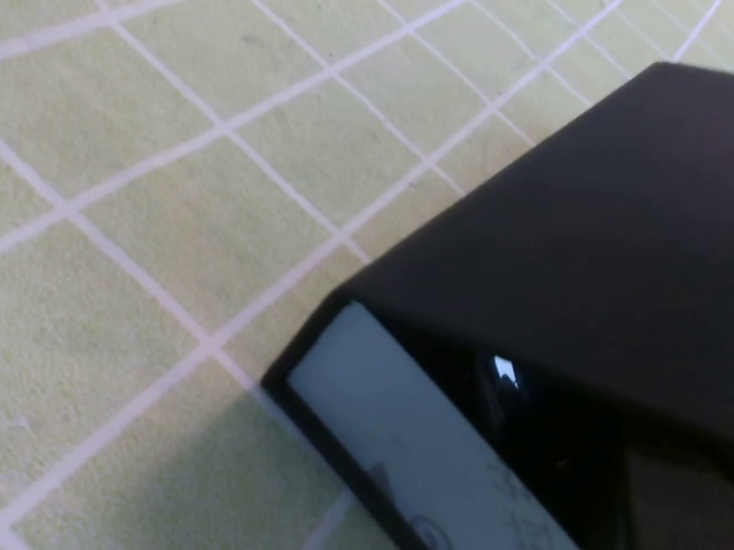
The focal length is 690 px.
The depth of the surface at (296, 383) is 12.9 centimeters.
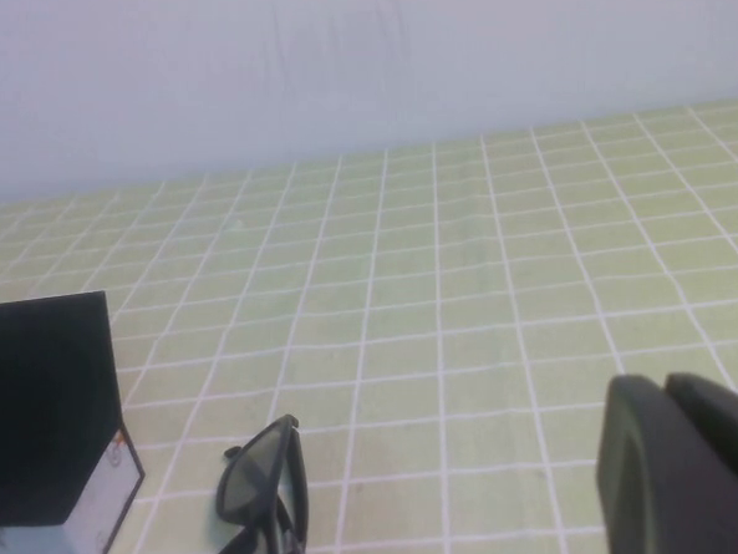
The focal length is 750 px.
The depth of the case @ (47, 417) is 38.1 centimeters.
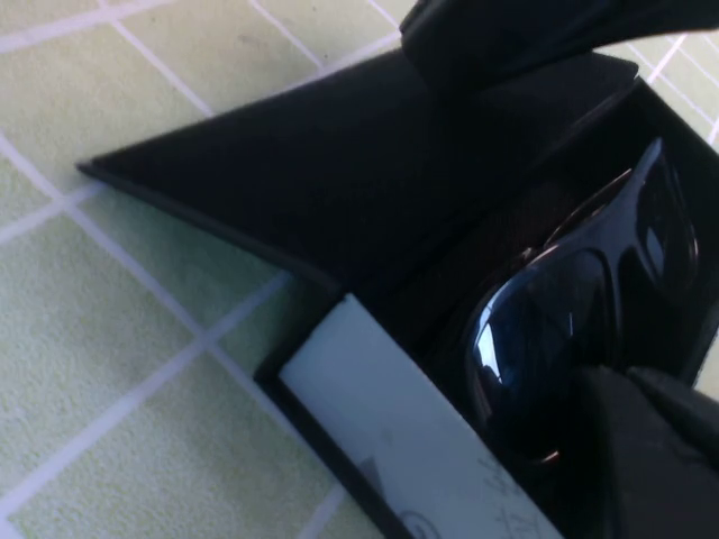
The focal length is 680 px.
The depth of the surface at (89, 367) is 11.7 centimeters.
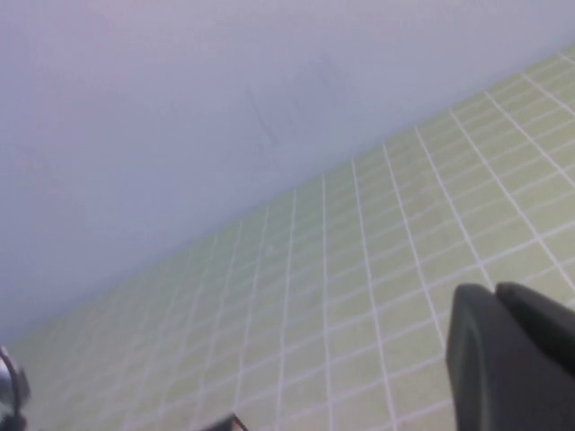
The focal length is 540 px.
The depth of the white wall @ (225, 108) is 73.2 centimeters.
